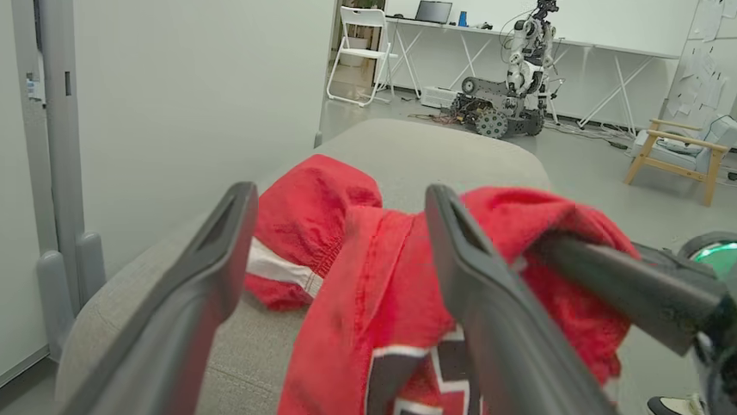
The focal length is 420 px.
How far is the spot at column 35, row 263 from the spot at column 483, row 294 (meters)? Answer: 0.699 m
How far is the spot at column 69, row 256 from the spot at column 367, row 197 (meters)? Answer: 0.519 m
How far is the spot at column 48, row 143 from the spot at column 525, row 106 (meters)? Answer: 3.013 m
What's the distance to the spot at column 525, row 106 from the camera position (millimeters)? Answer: 3037 mm
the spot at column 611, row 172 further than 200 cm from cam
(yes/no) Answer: yes
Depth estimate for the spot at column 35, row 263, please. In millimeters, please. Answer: 563 mm
